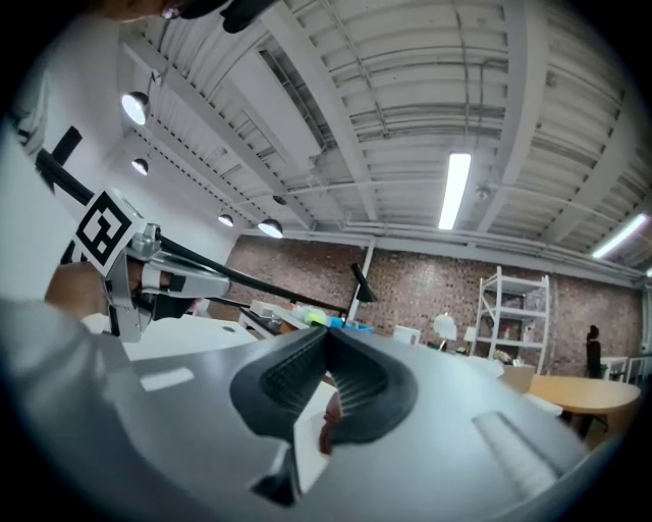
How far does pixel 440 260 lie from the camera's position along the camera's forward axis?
243.9cm

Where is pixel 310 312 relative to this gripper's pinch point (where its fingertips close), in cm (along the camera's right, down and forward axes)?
(-9.7, 28.7, 74.9)

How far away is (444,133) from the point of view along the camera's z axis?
121.3 centimetres

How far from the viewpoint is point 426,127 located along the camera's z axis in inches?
49.88

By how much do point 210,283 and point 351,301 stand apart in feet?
9.725

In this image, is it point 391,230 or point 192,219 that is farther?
point 192,219

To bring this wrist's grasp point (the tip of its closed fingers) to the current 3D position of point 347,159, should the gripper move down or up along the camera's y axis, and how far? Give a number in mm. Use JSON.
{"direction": "up", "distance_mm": 1291}

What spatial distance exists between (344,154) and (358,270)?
1.673m

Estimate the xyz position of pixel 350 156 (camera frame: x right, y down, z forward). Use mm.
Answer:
(291, -1247, 1764)

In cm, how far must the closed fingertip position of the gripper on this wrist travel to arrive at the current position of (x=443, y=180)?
215.4

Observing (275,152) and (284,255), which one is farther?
(284,255)

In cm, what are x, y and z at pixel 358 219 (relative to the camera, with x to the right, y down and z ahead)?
(68.4, -78.4, 342.9)

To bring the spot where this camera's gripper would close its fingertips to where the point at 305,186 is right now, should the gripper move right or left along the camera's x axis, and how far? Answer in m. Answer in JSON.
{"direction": "left", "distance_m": 0.481}

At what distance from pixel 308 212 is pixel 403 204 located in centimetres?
242.3

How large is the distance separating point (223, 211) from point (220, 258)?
1830 millimetres

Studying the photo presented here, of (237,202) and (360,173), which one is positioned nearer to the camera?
(360,173)

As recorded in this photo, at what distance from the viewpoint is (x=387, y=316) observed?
8.178ft

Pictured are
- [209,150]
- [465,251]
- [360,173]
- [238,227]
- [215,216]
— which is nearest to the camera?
[360,173]

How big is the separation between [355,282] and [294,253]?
1.952 meters

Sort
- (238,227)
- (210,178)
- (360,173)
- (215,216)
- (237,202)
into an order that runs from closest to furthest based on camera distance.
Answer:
(360,173) → (210,178) → (237,202) → (215,216) → (238,227)

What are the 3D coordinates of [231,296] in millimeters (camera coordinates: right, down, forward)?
(-3320, 1456, 4686)

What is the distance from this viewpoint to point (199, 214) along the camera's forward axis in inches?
173.57

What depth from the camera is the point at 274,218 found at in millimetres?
5043

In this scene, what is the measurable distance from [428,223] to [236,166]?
441.4 centimetres

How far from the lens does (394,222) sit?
3.132 meters

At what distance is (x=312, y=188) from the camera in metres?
2.512

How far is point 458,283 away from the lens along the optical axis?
6.981ft
